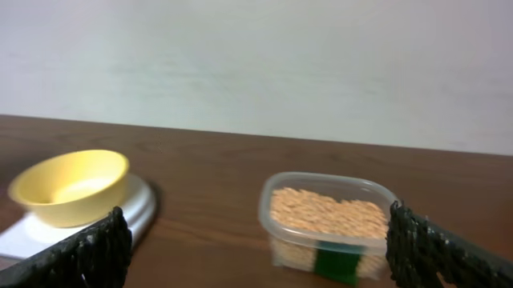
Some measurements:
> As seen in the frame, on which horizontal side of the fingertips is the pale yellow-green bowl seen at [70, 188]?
Left.
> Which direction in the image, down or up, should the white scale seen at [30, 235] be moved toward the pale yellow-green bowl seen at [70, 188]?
Up.
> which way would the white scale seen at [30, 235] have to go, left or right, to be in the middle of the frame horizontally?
Right.
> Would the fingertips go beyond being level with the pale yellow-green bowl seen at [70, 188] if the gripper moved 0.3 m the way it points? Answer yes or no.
Yes.
